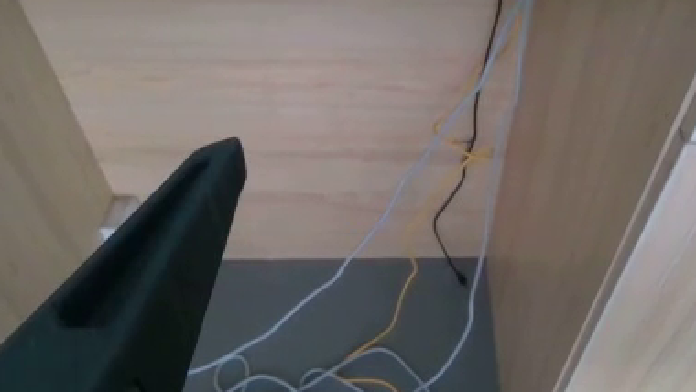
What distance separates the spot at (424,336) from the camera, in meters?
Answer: 1.222 m
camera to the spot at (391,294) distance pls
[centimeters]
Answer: 128.4 cm
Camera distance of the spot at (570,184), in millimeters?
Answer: 685 mm
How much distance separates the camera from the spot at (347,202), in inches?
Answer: 48.3 in
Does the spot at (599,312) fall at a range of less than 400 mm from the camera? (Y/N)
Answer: N
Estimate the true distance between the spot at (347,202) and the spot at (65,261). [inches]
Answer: 19.2 in
